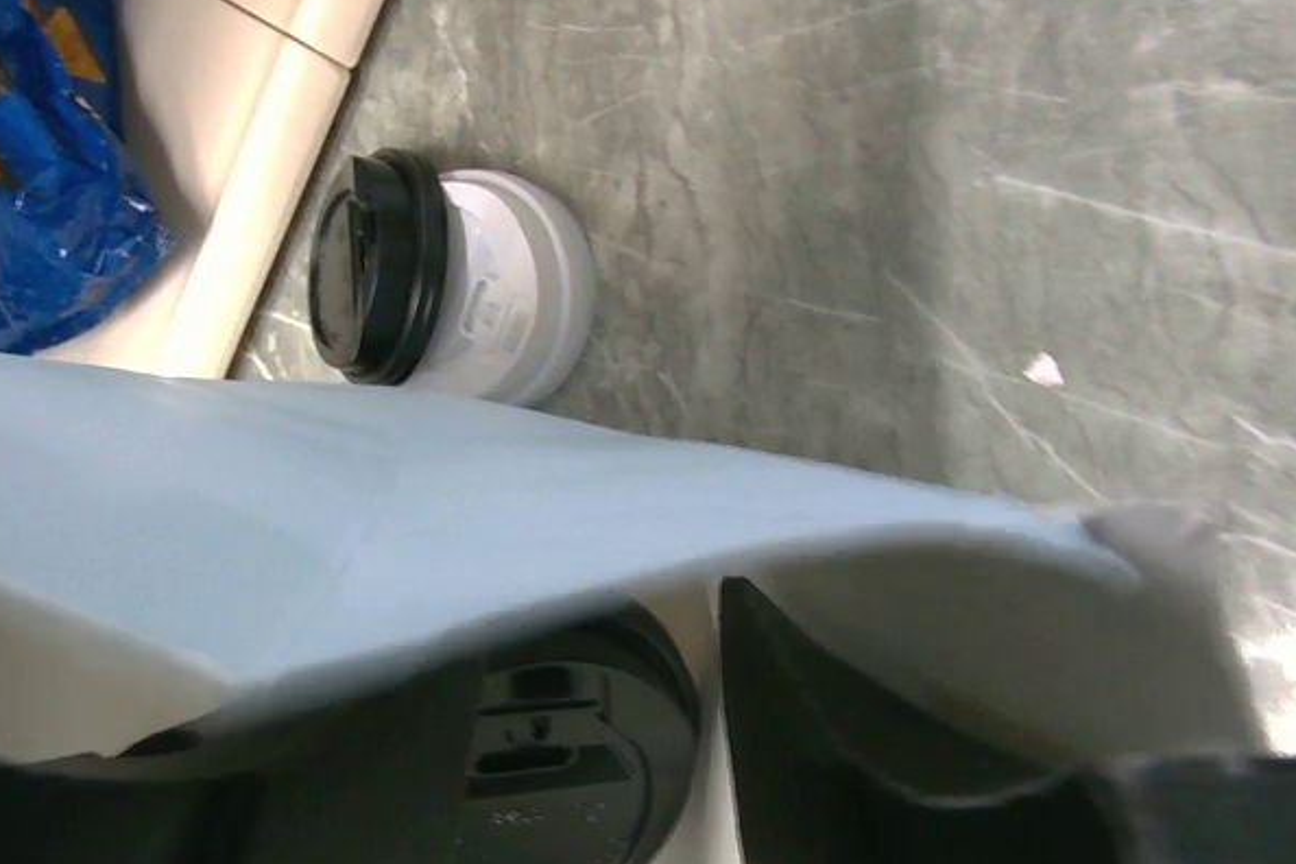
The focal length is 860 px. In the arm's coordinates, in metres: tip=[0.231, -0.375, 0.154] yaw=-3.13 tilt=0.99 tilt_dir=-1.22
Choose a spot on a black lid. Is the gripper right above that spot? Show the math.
Black lid: pixel (380, 254)
Going straight down, the gripper lands at: (821, 562)
Offset right in the picture ~ -0.135 m
Offset up in the picture ~ 0.102 m
Picture right, in the arm's axes = (cos(yaw), sin(yaw)) = (cos(-3.13), sin(-3.13)) = (-1.000, -0.012)
Picture up, in the arm's axes = (-sin(yaw), cos(yaw)) = (0.012, -1.000)
Move = offset right * picture right + offset up * picture up = -0.135 * (-1.000, -0.012) + 0.102 * (0.012, -1.000) = (0.136, -0.100) m
New position = tip + move = (0.231, -0.375) + (0.136, -0.100) = (0.367, -0.475) m
Distance to move = sqrt(0.136**2 + (-0.100)**2) = 0.169 m
Lined up (within 0.02 m)? 0.169 >= 0.02, so no
